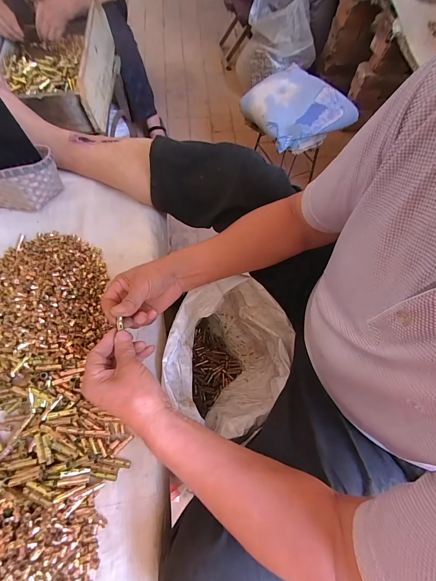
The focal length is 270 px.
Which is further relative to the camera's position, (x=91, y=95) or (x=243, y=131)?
(x=243, y=131)

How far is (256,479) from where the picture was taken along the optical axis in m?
0.28

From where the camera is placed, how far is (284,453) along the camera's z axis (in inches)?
14.86

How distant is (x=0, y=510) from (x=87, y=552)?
125 millimetres

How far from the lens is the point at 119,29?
994 millimetres

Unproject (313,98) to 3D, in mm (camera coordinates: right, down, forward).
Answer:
(390, -787, 1113)

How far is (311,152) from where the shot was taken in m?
1.23

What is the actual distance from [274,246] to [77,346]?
361 millimetres

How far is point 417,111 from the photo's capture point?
22.9 cm

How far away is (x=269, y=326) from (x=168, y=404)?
1.037 ft

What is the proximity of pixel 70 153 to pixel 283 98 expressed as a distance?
3.046 ft

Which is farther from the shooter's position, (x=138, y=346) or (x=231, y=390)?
(x=231, y=390)

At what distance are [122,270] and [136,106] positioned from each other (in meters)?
1.04

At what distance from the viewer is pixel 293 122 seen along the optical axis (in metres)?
1.06

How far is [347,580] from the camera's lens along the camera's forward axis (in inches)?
9.40

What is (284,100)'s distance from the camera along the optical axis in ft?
3.61

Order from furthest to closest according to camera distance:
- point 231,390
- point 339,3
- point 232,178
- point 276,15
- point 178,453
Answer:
point 339,3
point 276,15
point 231,390
point 232,178
point 178,453

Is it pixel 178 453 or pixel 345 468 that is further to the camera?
pixel 345 468

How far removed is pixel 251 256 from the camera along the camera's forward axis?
17.65 inches

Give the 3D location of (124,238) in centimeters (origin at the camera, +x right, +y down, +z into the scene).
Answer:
(-18.6, -10.3, 53.9)

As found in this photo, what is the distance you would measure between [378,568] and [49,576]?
14.85 inches

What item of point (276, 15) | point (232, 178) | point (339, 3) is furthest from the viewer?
point (339, 3)

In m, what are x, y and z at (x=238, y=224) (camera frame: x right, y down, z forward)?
(0.033, -0.110, 0.450)
